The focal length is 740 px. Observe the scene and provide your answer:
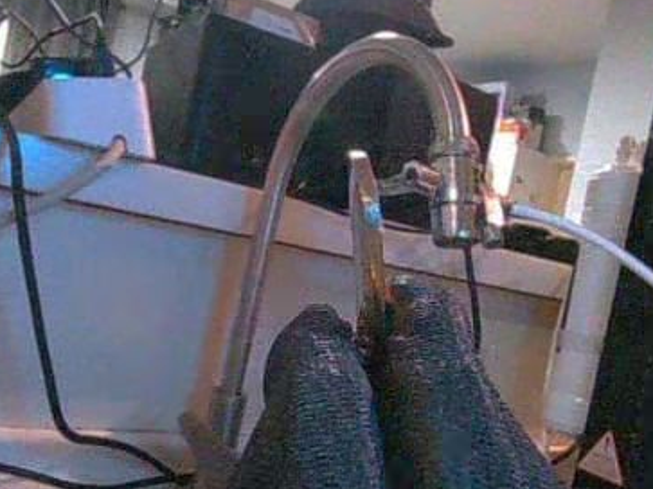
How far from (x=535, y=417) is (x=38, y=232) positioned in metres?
0.539

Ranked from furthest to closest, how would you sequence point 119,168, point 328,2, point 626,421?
point 328,2 → point 626,421 → point 119,168

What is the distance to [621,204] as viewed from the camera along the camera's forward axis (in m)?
0.604

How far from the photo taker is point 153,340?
0.520 m

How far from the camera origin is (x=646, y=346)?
57.5 centimetres

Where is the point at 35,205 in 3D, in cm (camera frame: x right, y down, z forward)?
(-18.4, -2.4, 45.2)

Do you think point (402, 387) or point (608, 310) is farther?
point (608, 310)

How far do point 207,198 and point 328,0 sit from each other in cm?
27.1

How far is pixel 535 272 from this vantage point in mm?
712

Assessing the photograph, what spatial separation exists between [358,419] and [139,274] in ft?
1.515

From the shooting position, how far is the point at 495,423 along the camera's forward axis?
0.069m

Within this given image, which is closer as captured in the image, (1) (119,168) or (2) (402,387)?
(2) (402,387)

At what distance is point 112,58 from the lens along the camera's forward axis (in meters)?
0.471

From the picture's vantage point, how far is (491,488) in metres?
0.062

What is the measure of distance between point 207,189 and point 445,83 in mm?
202

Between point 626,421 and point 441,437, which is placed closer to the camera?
point 441,437

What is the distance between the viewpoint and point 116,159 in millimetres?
456

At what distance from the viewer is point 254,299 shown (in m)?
0.509

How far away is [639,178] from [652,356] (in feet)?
0.476

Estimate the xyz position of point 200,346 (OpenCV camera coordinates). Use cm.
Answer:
(-9.5, 7.7, 53.9)

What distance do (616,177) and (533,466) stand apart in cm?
59.3

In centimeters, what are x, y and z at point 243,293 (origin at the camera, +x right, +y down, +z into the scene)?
(-5.9, 3.6, 50.8)

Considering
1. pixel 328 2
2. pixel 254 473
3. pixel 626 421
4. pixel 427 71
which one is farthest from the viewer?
pixel 328 2
